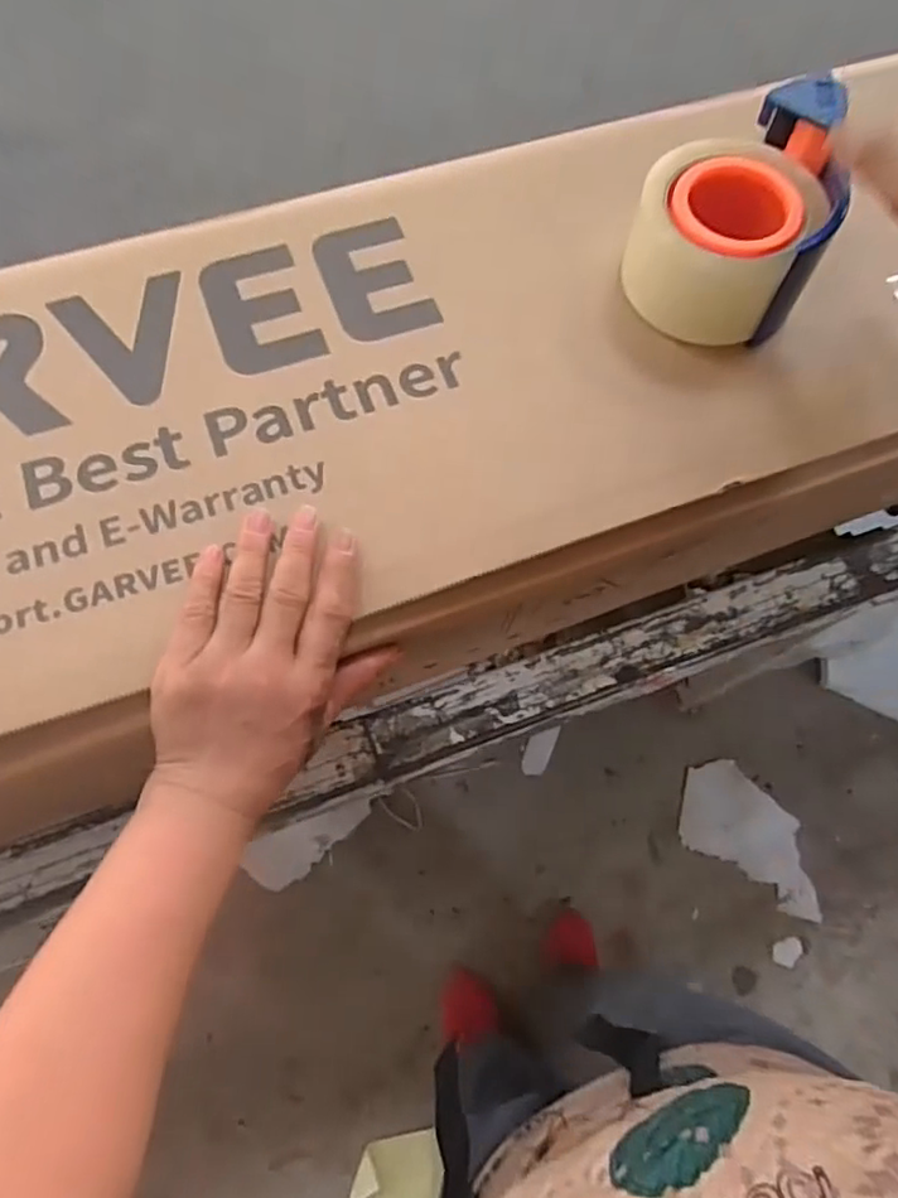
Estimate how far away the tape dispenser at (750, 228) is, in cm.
43.3
